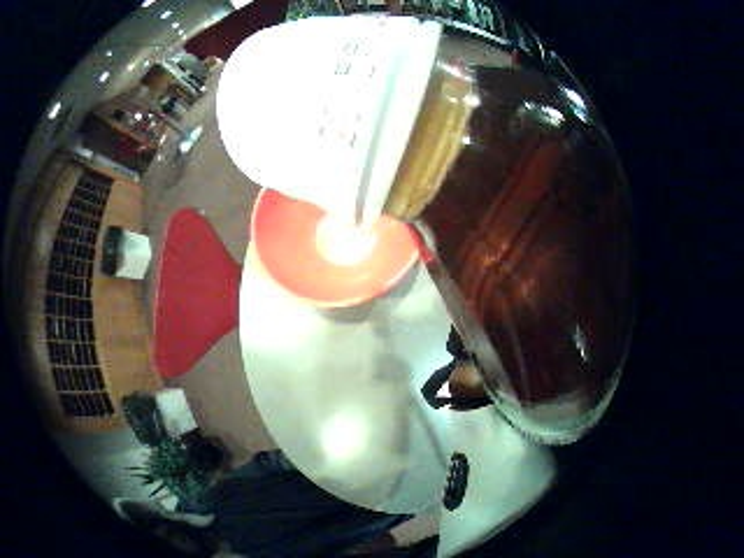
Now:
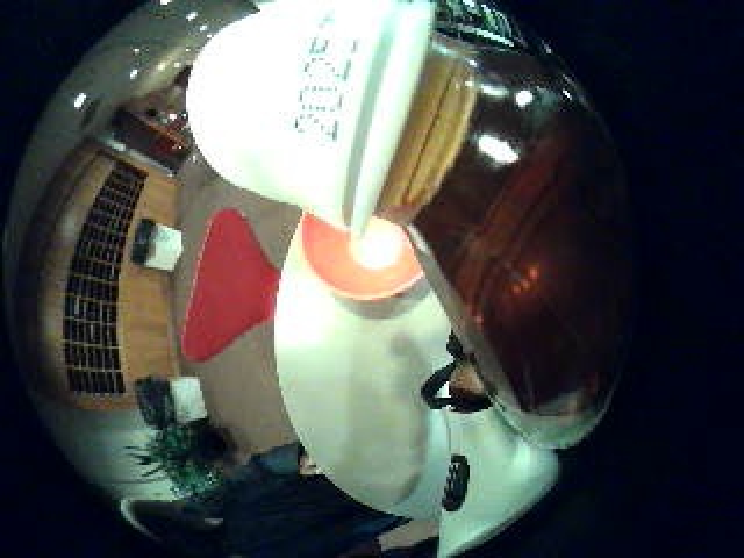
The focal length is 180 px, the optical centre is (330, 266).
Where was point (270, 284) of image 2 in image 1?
[236, 288]
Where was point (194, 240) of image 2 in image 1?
[159, 245]
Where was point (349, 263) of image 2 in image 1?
[315, 266]
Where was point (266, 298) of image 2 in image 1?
[233, 302]
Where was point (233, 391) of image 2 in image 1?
[218, 399]
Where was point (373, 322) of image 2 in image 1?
[346, 326]
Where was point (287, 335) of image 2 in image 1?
[255, 347]
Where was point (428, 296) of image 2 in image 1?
[406, 294]
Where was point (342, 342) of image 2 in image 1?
[315, 351]
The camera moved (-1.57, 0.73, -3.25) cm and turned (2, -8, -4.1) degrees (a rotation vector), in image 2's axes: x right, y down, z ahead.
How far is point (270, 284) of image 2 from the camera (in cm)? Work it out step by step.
Same point in image 1: (236, 288)
Lens distortion: small
Corrected for the turn = (236, 288) rotated by (-2, 8, 4.1) degrees = (264, 287)
Disparity in x = 264 - 270 = -6 px, too small to triangulate
Estimated depth: about 72.1 cm
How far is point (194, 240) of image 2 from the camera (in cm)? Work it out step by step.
Same point in image 1: (159, 245)
Lens distortion: too large to triangulate
Estimated depth: about 208.6 cm
